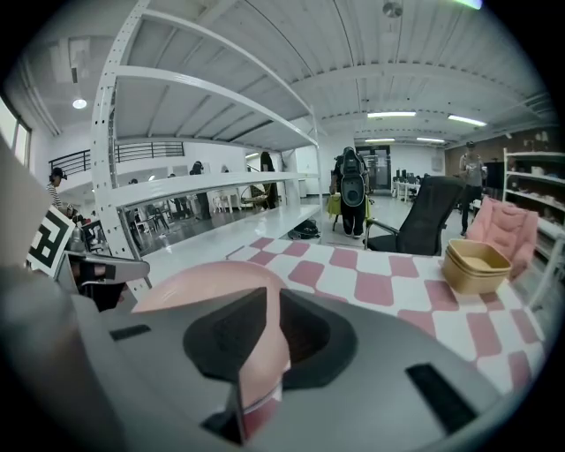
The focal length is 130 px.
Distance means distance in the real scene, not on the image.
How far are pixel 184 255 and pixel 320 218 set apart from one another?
171.8cm

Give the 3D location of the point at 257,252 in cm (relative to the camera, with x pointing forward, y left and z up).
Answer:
(40.8, 5.5, -8.5)

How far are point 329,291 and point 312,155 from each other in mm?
5573

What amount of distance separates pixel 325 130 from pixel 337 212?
381.9 cm

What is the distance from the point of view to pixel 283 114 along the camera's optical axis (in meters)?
1.375

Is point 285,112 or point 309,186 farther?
point 309,186

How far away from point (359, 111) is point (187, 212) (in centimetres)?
645.1

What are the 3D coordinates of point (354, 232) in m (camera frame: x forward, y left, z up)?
(1.930, -1.262, -0.123)

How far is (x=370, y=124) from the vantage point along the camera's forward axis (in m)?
3.184

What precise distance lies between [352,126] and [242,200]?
15.103 ft

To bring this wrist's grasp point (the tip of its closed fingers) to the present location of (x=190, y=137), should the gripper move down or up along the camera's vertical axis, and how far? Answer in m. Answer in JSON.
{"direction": "up", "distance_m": 0.729}

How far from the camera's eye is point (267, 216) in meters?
1.374

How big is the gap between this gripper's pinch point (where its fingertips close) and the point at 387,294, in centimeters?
22.5

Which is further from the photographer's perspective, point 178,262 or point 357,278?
point 178,262

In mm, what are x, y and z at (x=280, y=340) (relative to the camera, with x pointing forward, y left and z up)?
(138, -7, -146)

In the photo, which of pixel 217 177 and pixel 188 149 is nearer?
pixel 217 177

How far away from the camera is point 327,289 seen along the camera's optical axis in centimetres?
22.4

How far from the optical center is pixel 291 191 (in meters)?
2.041

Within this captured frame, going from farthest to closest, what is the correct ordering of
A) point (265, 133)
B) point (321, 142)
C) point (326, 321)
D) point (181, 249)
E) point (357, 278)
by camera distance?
1. point (321, 142)
2. point (265, 133)
3. point (181, 249)
4. point (357, 278)
5. point (326, 321)

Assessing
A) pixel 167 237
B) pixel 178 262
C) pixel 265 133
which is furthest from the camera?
pixel 167 237

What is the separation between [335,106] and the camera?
2539 mm

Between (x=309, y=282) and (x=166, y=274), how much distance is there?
60.4cm

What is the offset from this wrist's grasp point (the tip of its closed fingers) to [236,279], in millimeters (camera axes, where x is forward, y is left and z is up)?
(141, 70, -55)

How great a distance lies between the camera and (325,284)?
0.236 meters

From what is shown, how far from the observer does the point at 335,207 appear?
6.539 feet

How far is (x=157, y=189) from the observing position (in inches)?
12.18

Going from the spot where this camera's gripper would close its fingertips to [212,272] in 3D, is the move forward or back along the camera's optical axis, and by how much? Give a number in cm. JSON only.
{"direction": "forward", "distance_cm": 14.5}
